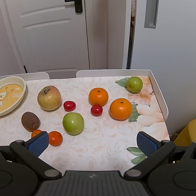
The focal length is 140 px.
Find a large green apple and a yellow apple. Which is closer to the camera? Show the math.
Large green apple: pixel (73, 123), depth ≈ 32.9 cm
Yellow apple: pixel (49, 100), depth ≈ 37.6 cm
Depths: 32.9 < 37.6
Closer to the camera: large green apple
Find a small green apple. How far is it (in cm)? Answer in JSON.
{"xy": [134, 84], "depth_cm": 42.3}
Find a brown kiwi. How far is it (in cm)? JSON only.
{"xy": [30, 121], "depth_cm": 35.2}
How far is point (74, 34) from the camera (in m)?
1.221
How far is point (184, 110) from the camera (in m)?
0.773
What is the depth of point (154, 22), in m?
0.411
